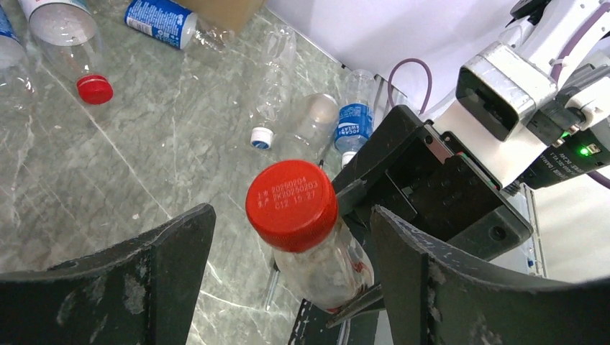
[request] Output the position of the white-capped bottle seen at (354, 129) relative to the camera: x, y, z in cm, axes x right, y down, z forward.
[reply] (8.4, -7.5, 51.5)
